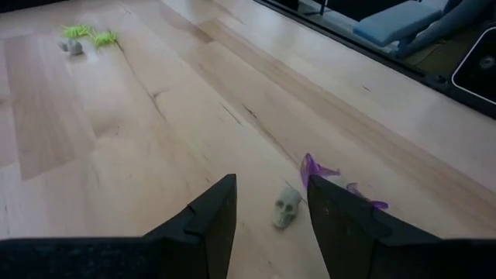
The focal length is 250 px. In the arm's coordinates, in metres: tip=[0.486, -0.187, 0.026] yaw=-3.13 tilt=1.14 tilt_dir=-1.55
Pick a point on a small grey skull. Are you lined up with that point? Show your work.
Small grey skull: at (286, 207)
Going straight down, the gripper lands at: (271, 213)
Error right in the image ≈ 0.008 m
Error up in the image ≈ 0.001 m
Image right, in the arm's axes = (cos(yaw), sin(yaw)) = (cos(-3.13), sin(-3.13)) = (-1.000, -0.012)
Image up, in the arm's axes = (-sin(yaw), cos(yaw)) = (0.012, -1.000)
Move = error right · image right + error up · image up = 0.008 · (-1.000, -0.012) + 0.001 · (0.012, -1.000) = (-0.008, -0.001) m
Target = tip + move = (0.486, -0.187) + (-0.008, -0.001) = (0.478, -0.188) m
Length of the move = √((-0.008)² + (-0.001)²) = 0.008 m
Lined up (within 0.02 m)? 0.008 < 0.02, so yes
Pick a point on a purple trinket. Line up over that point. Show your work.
Purple trinket: at (319, 168)
Going straight down, the gripper lands at: (271, 213)
Error right in the image ≈ 0.029 m
Error up in the image ≈ 0.026 m
Image right, in the arm's axes = (cos(yaw), sin(yaw)) = (cos(-3.13), sin(-3.13)) = (-1.000, -0.012)
Image up, in the arm's axes = (-sin(yaw), cos(yaw)) = (0.012, -1.000)
Move = error right · image right + error up · image up = 0.029 · (-1.000, -0.012) + 0.026 · (0.012, -1.000) = (-0.029, -0.026) m
Target = tip + move = (0.486, -0.187) + (-0.029, -0.026) = (0.457, -0.213) m
Length of the move = √((-0.029)² + (-0.026)²) = 0.039 m
Already lined up (within 0.02 m)? 0.039 ≥ 0.02, so no
